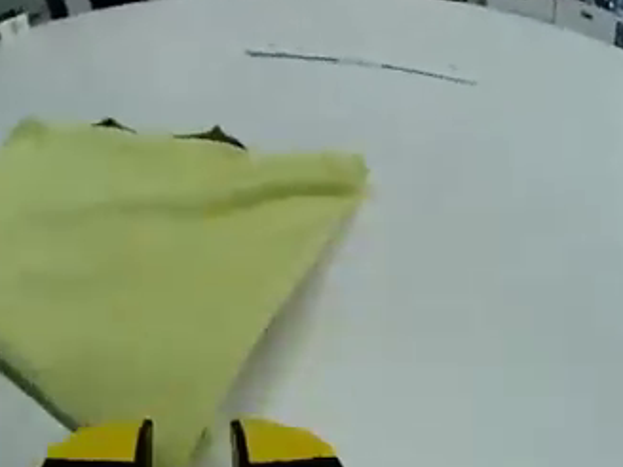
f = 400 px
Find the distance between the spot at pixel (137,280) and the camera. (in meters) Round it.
0.19
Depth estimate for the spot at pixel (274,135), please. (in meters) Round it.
0.31
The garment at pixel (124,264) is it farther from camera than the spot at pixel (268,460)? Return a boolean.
True
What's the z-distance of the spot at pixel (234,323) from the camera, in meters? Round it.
0.17
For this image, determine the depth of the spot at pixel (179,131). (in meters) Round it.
0.32
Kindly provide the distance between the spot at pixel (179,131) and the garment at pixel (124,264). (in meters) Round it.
0.16
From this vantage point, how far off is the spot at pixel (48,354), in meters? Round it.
0.15
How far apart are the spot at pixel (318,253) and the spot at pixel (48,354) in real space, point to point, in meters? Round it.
0.14
